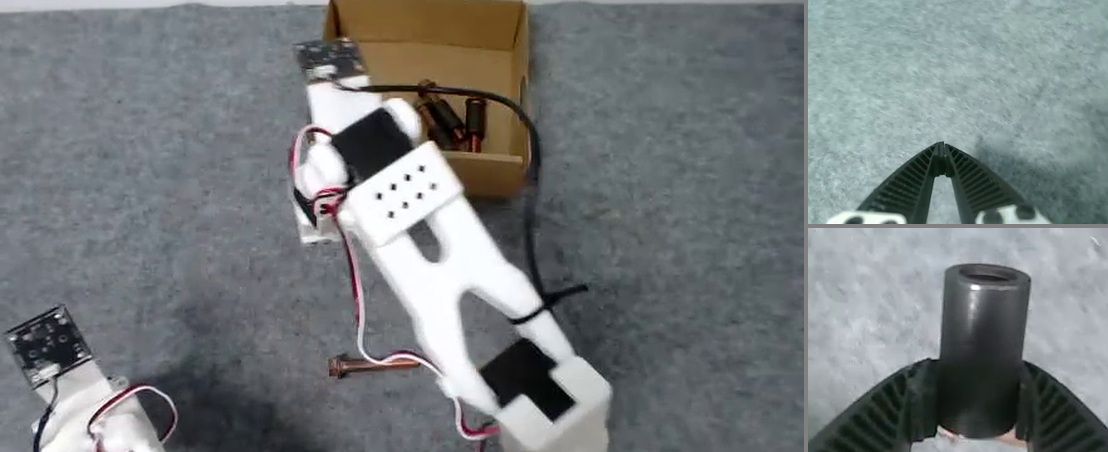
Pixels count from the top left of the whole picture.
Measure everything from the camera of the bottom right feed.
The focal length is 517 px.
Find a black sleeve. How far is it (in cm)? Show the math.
Location: (985, 339)
Endpoints: (974, 438), (989, 263)
Apparent size = √((989 − 974)² + (438 − 263)²) = 176 px
True size ≈ 4.3 cm
Distance from the camera = focal length × true size / apparent size = 517 × 4.3 / 176 = 12.6 cm
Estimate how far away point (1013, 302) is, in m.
0.117
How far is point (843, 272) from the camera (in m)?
0.241
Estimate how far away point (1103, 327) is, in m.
0.236
